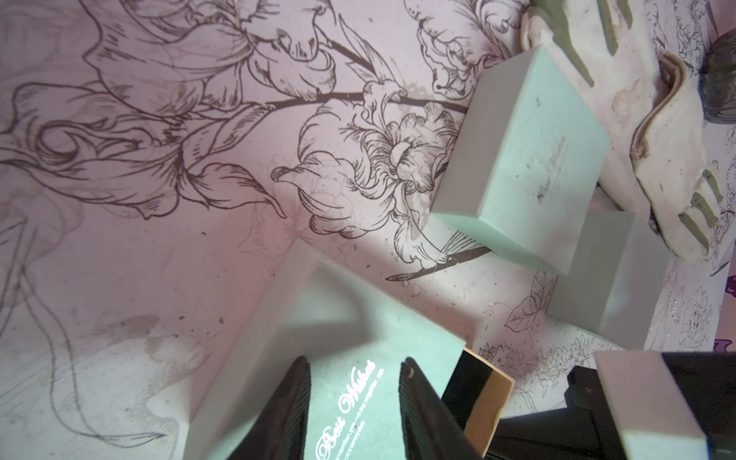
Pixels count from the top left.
The camera's distance to the spot at pixel [66, 57] comes out to 9 cm.
When the spot at pixel [324, 116] and the spot at pixel [534, 425] are compared by camera distance, the farther is the spot at pixel [534, 425].
Along the viewing axis, the spot at pixel [518, 104] lies beyond the spot at pixel [143, 196] by 3 cm.
The scene depth at the spot at pixel [547, 198] is 15 cm.
